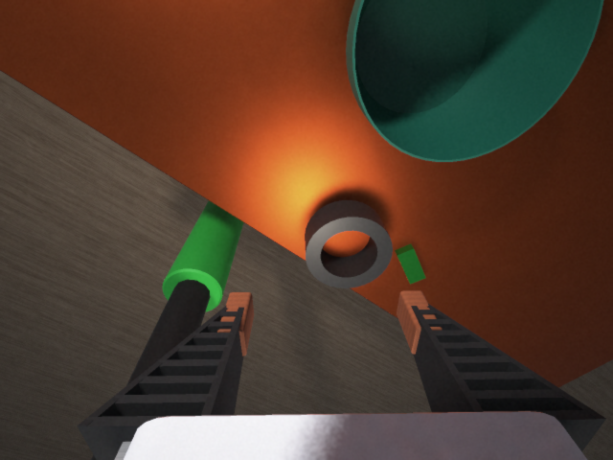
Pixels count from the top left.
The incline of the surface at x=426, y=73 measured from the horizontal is 0°.
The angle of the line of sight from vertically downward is 31°.
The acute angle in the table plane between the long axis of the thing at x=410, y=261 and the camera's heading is 25°.
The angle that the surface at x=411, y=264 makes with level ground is 0°.
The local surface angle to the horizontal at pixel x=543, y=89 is 88°.
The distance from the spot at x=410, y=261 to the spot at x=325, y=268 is 14 centimeters.
